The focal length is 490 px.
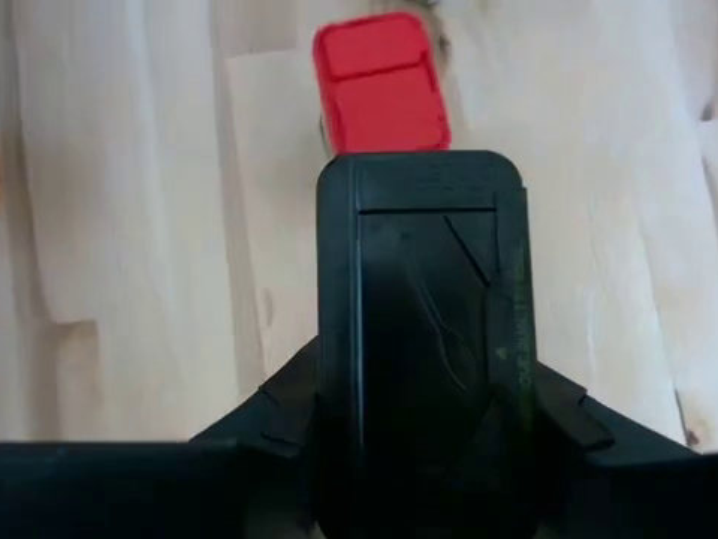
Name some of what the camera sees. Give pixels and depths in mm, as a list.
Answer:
- dark square tin [419,300]: 74 mm

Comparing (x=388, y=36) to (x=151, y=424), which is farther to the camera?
(x=151, y=424)

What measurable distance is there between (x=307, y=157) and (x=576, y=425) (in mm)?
238

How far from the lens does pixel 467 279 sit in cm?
7.5

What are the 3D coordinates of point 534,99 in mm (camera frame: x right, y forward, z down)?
(105, 292, -101)

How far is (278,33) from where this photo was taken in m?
0.288

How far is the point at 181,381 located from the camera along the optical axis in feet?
0.850

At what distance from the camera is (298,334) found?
26.6 cm

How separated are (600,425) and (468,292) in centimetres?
2.5

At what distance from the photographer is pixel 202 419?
0.257 m

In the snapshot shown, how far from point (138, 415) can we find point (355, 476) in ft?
0.738

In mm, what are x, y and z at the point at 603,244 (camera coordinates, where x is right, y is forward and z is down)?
(141, 282, -14)

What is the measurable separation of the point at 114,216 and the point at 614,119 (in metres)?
0.297

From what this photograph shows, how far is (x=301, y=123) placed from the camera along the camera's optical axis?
0.924 ft

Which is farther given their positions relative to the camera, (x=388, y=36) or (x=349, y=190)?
(x=388, y=36)

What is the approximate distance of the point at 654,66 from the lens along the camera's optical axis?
299mm

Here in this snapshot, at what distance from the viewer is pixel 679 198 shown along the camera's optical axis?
0.946 feet

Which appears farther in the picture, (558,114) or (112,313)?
(558,114)
